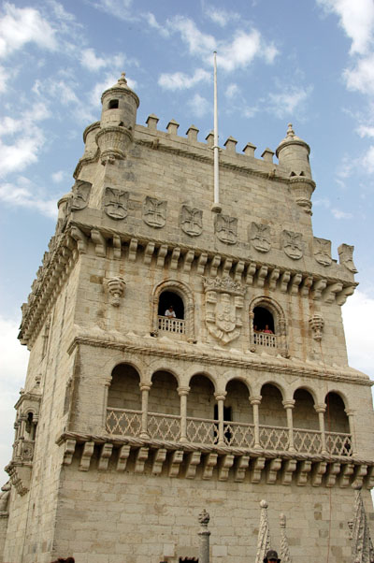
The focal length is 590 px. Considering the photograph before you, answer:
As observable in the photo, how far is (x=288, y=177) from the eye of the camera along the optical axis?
25062 millimetres

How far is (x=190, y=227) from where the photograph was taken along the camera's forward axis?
2078cm

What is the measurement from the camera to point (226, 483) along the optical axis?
58.7ft

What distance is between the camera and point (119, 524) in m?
16.1

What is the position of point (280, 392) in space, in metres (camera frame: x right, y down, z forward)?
(3.24, 3.86, 20.50)

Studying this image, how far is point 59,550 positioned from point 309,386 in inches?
369

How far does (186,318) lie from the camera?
19.8 m

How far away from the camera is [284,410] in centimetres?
2028

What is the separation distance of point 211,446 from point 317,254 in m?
8.95

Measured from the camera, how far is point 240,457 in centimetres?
1780

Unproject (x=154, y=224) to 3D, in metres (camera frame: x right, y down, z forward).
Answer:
(-1.11, -1.94, 20.22)

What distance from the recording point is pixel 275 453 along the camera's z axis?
18.1m

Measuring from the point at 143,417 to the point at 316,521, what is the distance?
647cm

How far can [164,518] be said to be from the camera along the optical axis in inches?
655

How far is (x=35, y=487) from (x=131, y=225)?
9.21 metres

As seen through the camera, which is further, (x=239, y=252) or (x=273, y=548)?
(x=239, y=252)

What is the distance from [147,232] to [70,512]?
9128 millimetres

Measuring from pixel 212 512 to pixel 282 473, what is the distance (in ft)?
8.72

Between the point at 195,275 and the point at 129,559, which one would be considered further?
the point at 195,275

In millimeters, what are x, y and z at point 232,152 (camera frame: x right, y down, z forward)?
(1899, -5383, 24641)

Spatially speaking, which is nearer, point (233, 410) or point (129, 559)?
point (129, 559)
